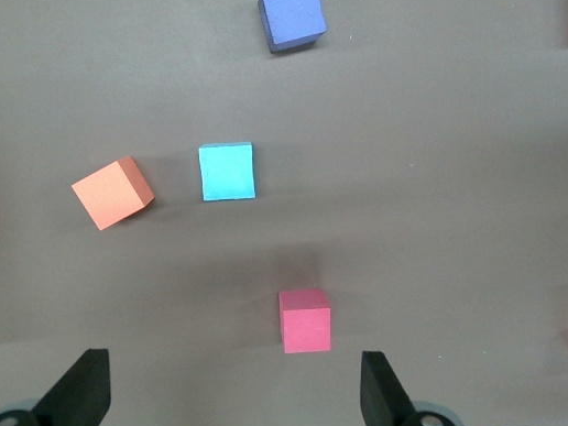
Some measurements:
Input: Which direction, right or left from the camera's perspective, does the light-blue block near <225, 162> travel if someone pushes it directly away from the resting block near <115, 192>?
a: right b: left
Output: a: right
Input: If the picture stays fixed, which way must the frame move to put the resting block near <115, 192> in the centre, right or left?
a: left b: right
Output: a: left
